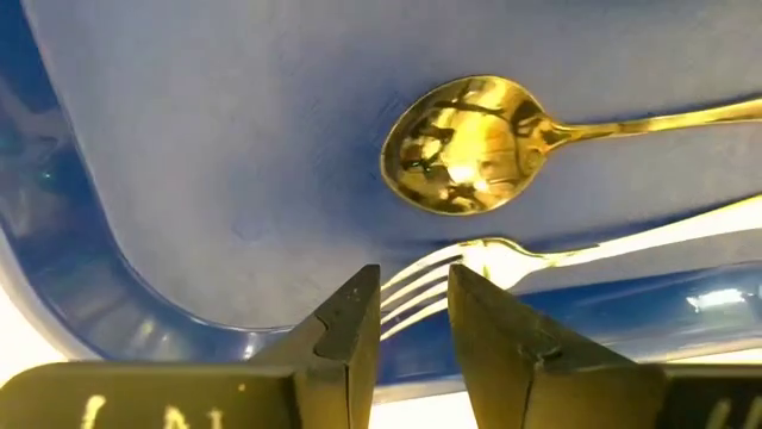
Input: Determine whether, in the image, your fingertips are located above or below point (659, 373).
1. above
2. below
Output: 1
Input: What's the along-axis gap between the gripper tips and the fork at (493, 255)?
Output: 1.9 centimeters
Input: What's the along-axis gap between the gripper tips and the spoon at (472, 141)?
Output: 1.6 centimeters
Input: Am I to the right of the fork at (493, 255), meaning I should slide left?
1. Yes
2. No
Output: 2
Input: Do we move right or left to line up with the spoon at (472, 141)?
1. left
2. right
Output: 2
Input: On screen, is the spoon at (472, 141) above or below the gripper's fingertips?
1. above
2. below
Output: 1
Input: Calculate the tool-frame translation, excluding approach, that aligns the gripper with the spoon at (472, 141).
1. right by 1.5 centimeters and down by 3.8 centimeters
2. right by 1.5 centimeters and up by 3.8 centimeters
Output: 2
